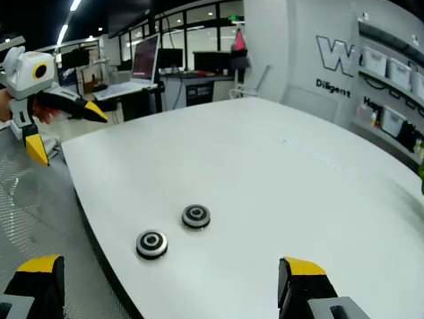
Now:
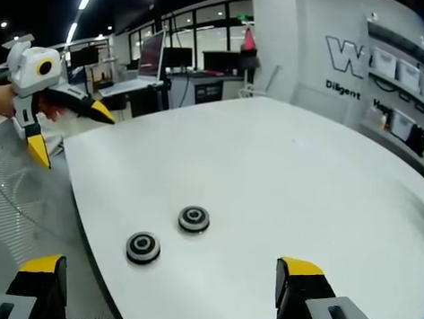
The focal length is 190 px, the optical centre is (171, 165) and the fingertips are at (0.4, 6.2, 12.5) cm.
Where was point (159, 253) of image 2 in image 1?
[166, 249]
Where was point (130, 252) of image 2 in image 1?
[140, 249]
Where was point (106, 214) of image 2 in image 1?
[111, 213]
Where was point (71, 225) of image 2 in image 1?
[70, 226]
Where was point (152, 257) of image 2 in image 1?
[161, 253]
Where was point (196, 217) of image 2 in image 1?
[198, 215]
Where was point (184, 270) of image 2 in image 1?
[190, 265]
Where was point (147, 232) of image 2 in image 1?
[155, 229]
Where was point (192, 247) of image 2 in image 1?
[196, 243]
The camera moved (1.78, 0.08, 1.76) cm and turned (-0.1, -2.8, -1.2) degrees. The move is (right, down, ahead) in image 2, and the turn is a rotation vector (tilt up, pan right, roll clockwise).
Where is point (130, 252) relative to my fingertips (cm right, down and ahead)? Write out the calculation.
Match in image 1: (140, 249)
Lens distortion: large, but it has little effect on this depth
Corrected for the turn = (140, 249) rotated by (0.1, 2.8, 1.2) degrees = (148, 247)
Shift in x = 148 - 130 = 18 px
Pixels from centre = 148 - 171 = -23 px
Depth = (focal length · move right - pixels from centre · move ahead) / shift = (190 · 1.78 - (-23) · 1.76) / 18 = (338.2 - (-40.48)) / 18 = 378.68 / 18 = 21.0 cm
Right of the camera ≈ -5.0 cm
Down from the camera ≈ 10.7 cm
From the fingertips = (right, down, depth) - fingertips = (-5.0, 10.7, 21.0) - (0.4, 6.2, 12.5) = (-5.4, 4.5, 8.5) cm
Between the fingers? no
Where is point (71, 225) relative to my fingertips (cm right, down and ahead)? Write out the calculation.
Match in image 1: (70, 226)
Lens distortion: too large to triangulate
Estimated depth ≈ 28.2 cm
Right of the camera ≈ -17.3 cm
Down from the camera ≈ 10.5 cm
From the fingertips = (right, down, depth) - fingertips = (-17.3, 10.5, 28.2) - (0.4, 6.2, 12.5) = (-17.7, 4.3, 15.7) cm
Between the fingers? no
